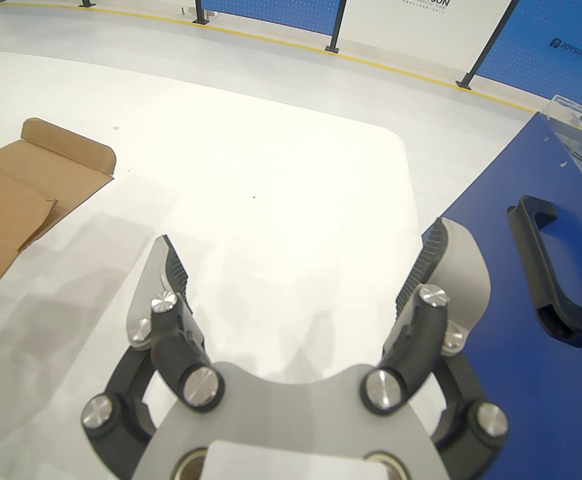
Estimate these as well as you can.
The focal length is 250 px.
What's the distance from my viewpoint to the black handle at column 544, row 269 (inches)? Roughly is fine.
About 7 in.
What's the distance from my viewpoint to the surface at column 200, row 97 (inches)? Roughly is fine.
About 18 in.
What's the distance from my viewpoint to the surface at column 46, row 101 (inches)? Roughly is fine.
About 15 in.
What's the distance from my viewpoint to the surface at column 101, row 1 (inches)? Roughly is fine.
About 99 in.
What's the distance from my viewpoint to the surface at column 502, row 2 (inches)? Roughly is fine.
About 71 in.
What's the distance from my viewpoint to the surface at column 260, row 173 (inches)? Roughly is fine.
About 14 in.
